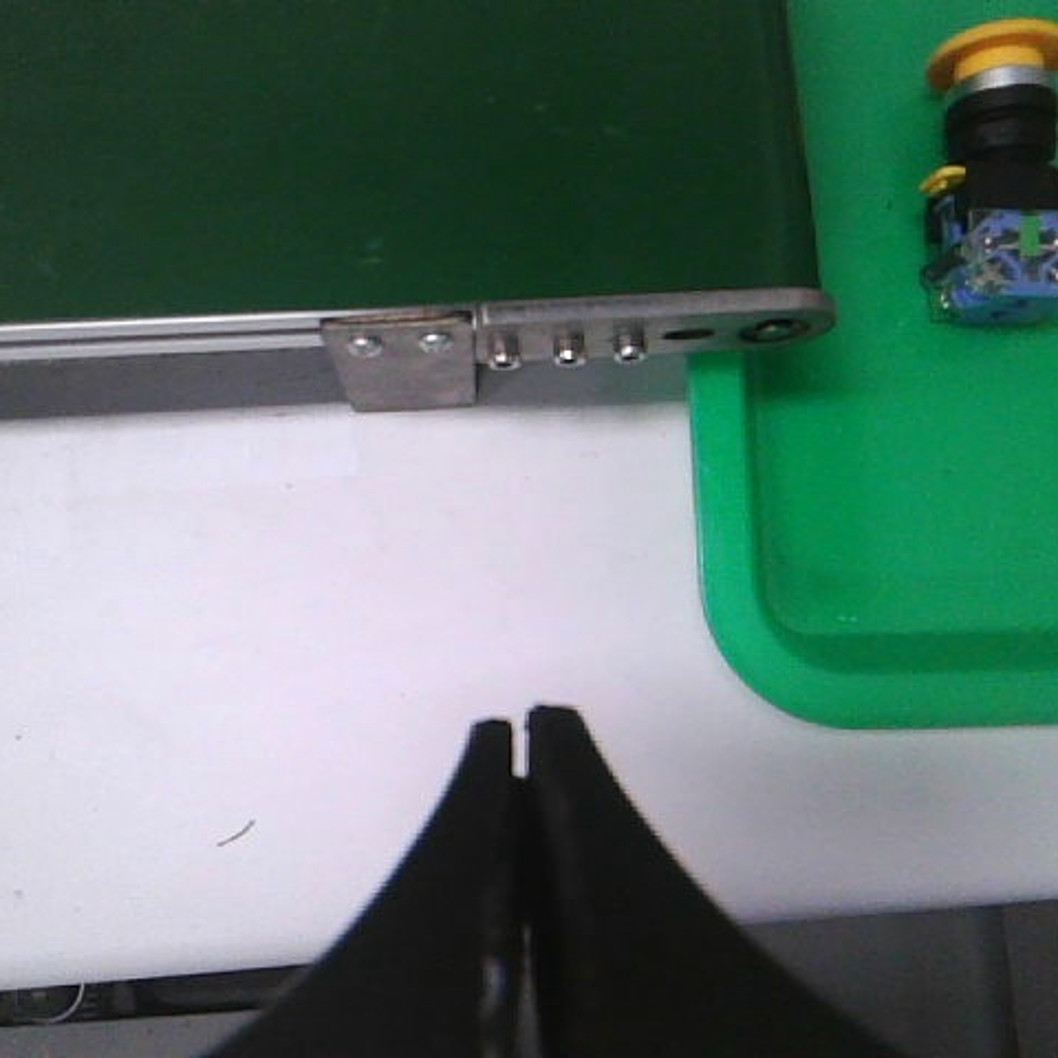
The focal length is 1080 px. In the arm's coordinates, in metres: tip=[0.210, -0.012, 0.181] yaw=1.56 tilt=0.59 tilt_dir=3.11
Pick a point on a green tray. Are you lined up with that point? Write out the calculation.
Green tray: pixel (968, 527)
Spot straight below the gripper: (532, 773)
Offset right in the picture ≈ 0.121 m
Offset up in the picture ≈ 0.063 m
Picture right, in the arm's axes = (cos(yaw), sin(yaw)) = (cos(1.56), sin(1.56)) = (0.011, 1.000)
Picture up, in the arm's axes = (-sin(yaw), cos(yaw)) = (-1.000, 0.011)
Move = offset right · picture right + offset up · picture up = 0.121 · (0.011, 1.000) + 0.063 · (-1.000, 0.011) = (-0.062, 0.122) m
Target = tip + move = (0.210, -0.012) + (-0.062, 0.122) = (0.148, 0.110) m
Length of the move = √((-0.062)² + 0.122²) = 0.137 m
Lined up (within 0.02 m)? 0.137 ≥ 0.02, so no
